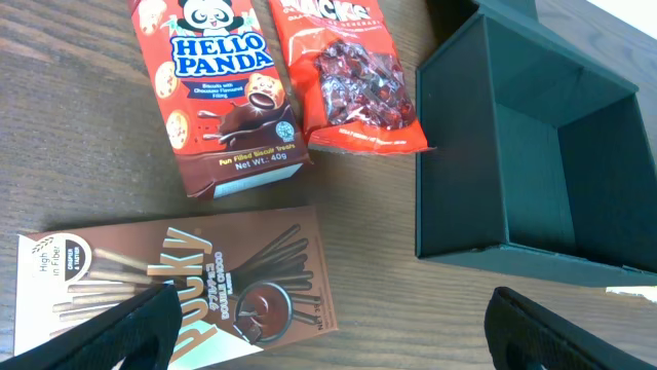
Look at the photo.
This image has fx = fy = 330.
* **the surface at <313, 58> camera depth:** 239 millimetres
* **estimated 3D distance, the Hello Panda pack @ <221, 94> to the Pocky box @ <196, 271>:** 100 millimetres
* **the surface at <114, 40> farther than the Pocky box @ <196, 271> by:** 42 millimetres
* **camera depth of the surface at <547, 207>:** 338 millimetres
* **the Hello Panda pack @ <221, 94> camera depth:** 192 millimetres
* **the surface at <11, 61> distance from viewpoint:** 190 millimetres
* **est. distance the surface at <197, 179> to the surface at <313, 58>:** 120 millimetres
